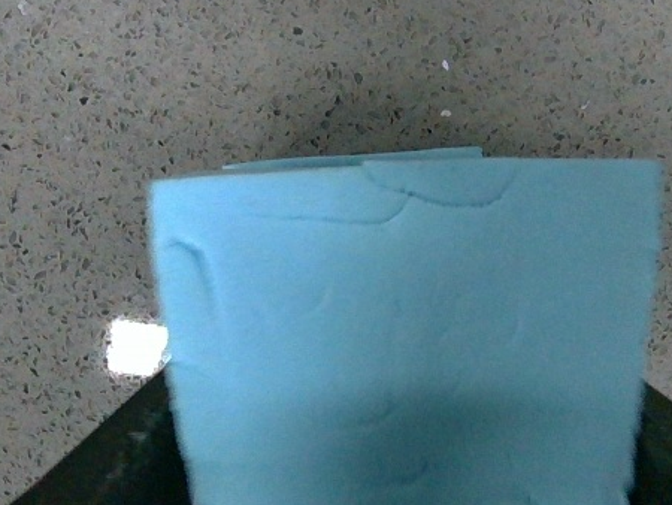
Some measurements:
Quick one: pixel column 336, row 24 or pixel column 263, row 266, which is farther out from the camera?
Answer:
Of pixel column 263, row 266 and pixel column 336, row 24, the more distant from the viewpoint is pixel column 336, row 24.
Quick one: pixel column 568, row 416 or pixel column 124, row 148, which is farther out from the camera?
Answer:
Of pixel column 124, row 148 and pixel column 568, row 416, the more distant from the viewpoint is pixel column 124, row 148.
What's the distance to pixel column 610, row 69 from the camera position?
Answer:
The z-distance from the camera to pixel column 610, row 69 is 19.7 centimeters.
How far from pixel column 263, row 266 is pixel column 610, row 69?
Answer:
The actual distance between pixel column 610, row 69 and pixel column 263, row 266 is close to 17.3 centimeters.
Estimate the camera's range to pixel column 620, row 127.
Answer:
The camera is separated from pixel column 620, row 127 by 19.9 centimeters.
